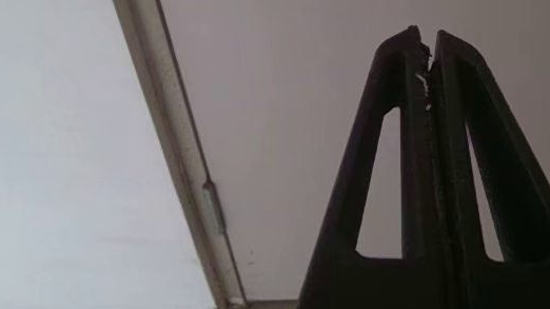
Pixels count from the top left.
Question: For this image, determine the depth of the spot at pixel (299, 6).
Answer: 69.4 centimetres from the camera.

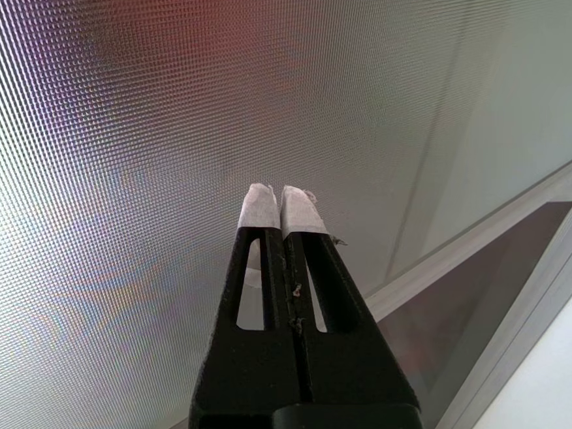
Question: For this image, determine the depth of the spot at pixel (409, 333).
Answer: 63.5 centimetres from the camera.

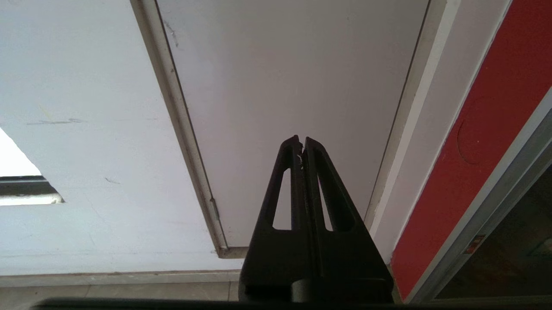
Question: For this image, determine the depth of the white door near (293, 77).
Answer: 61.7 centimetres from the camera.

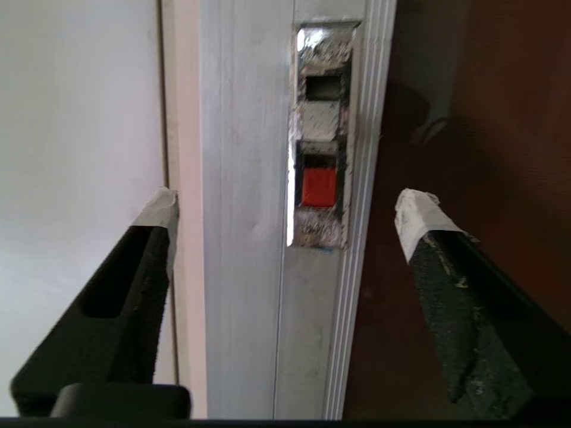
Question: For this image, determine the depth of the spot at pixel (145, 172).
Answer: 38.2 centimetres from the camera.

